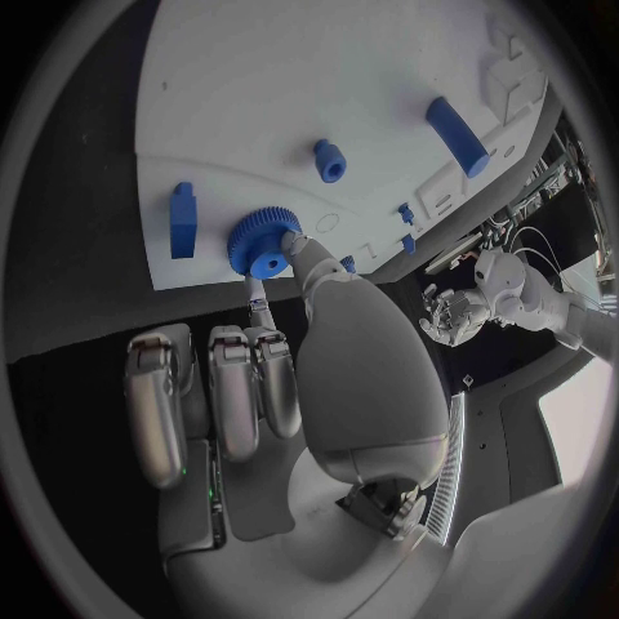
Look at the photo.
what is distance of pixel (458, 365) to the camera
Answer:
About 2.202m.
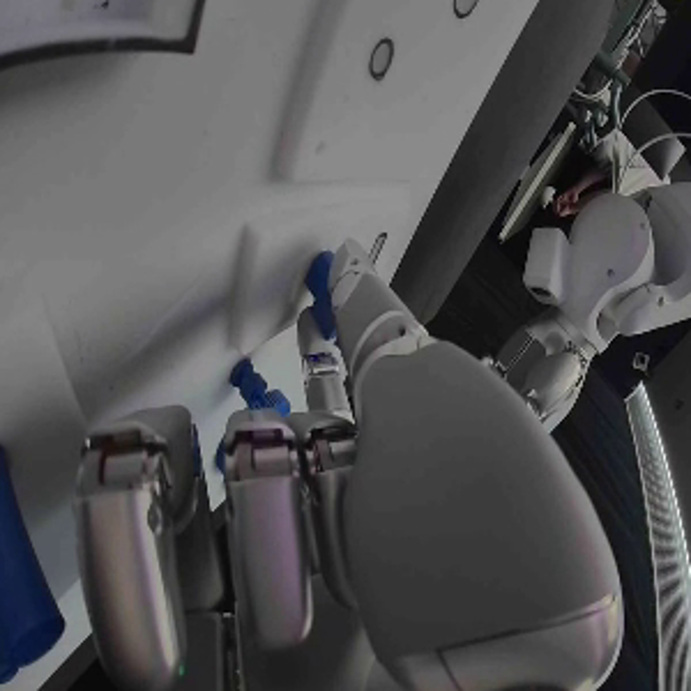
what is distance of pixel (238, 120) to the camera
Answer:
About 0.079m.
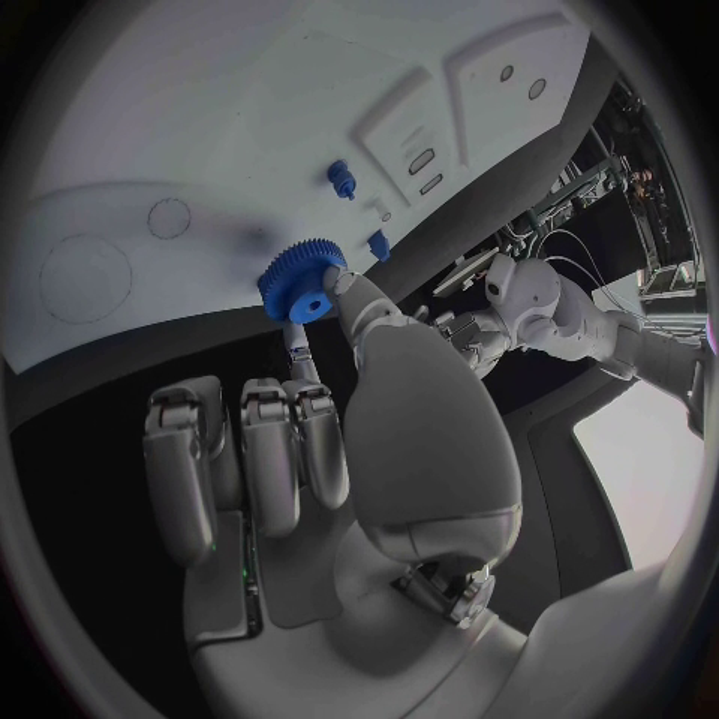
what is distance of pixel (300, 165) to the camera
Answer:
About 0.093m.
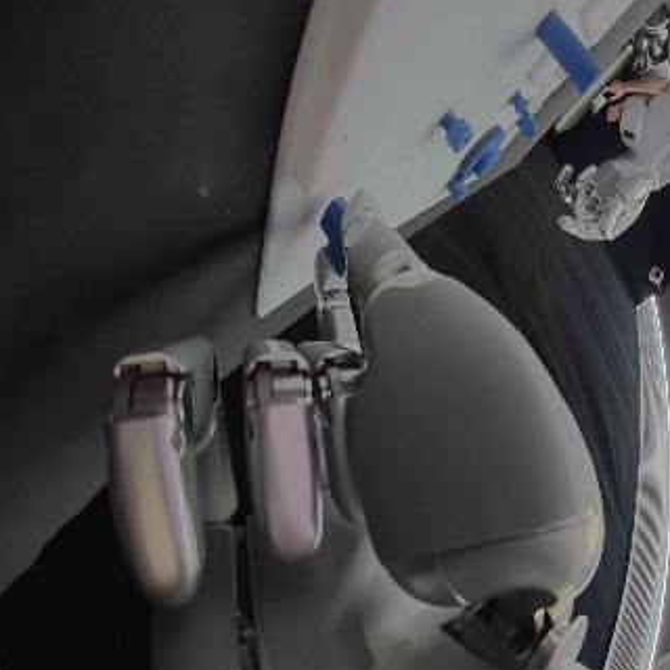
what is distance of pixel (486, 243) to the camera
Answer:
About 0.930m.
